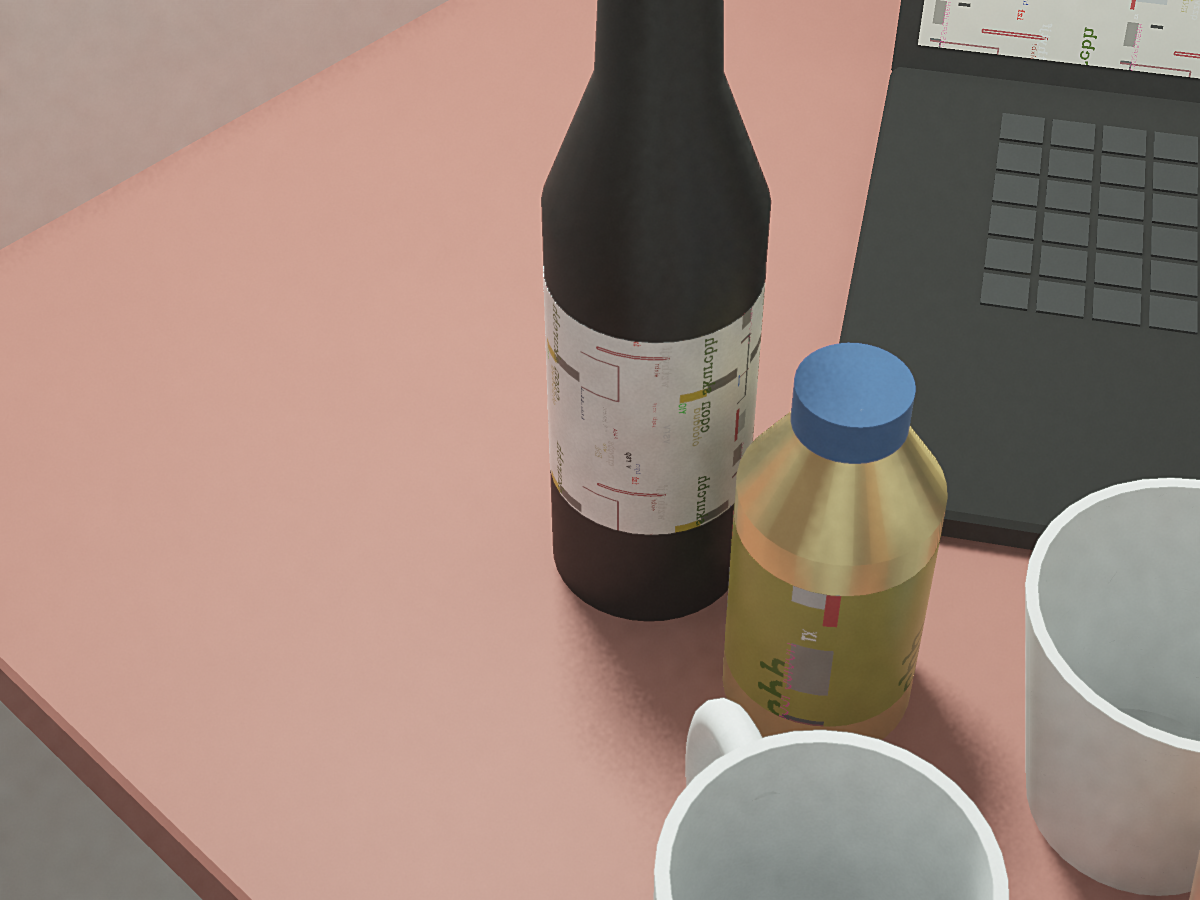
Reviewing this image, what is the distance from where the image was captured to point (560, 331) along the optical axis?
1.658 ft

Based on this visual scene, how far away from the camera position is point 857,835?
0.433 meters

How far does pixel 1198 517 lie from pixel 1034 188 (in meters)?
0.225

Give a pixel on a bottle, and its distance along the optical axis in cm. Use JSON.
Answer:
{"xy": [833, 551], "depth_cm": 47.7}

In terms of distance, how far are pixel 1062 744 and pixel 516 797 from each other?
151 mm

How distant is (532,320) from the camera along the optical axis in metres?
0.666

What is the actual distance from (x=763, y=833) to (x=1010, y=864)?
0.112m

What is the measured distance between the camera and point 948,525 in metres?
0.589

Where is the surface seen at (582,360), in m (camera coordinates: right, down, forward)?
(-0.005, -0.024, 0.504)

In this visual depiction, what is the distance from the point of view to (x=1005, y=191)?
2.276 ft

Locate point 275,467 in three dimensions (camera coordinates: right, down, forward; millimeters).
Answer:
(-106, 6, 617)

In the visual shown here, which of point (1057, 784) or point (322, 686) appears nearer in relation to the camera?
point (1057, 784)

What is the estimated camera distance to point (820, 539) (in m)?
0.477

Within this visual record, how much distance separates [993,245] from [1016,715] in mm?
195

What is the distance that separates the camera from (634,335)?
488mm

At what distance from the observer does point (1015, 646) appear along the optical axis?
566mm

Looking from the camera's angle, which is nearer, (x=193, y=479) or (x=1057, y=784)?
(x=1057, y=784)

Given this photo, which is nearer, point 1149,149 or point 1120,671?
point 1120,671
